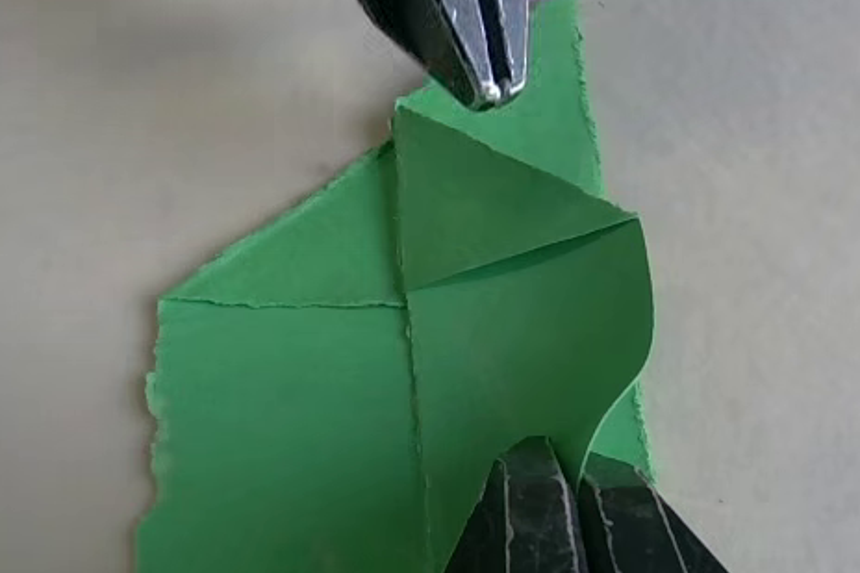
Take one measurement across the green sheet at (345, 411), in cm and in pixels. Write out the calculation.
Physical size ≈ 7.5 cm
Endpoints: (148, 388), (645, 447)
Size in the image = √((645 − 148)² + (447 − 388)²) = 500 px
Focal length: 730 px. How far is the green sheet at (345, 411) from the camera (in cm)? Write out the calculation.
Depth = focal length × physical size / size in the image = 730 × 7.5 / 500 = 10.9 cm
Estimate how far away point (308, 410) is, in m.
0.110
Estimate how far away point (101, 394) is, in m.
0.104
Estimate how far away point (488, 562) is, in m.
0.069
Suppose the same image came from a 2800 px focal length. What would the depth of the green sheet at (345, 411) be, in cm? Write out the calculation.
Depth = focal length × physical size / size in the image = 2800 × 7.5 / 500 = 42.0 cm
